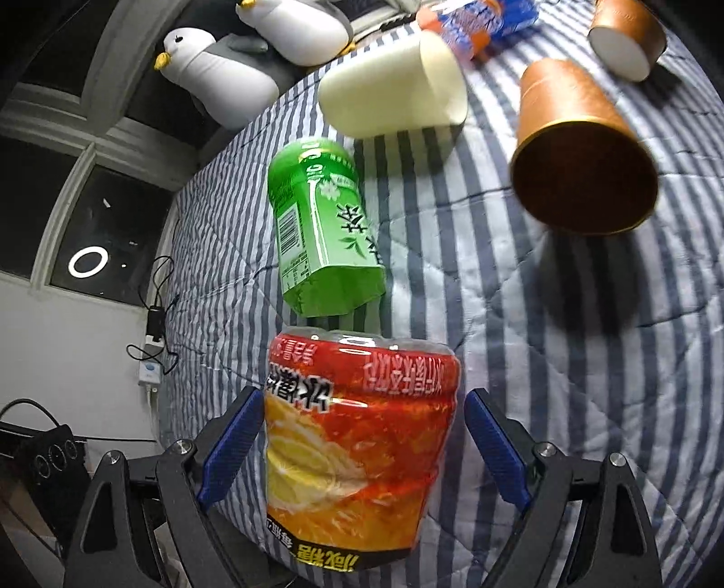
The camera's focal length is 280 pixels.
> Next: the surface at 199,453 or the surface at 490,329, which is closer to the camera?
The surface at 199,453 is nearer.
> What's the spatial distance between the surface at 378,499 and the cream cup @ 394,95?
21.1 centimetres
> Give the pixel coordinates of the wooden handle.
I can't see the wooden handle here.
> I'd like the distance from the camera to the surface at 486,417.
8.9 centimetres or so.
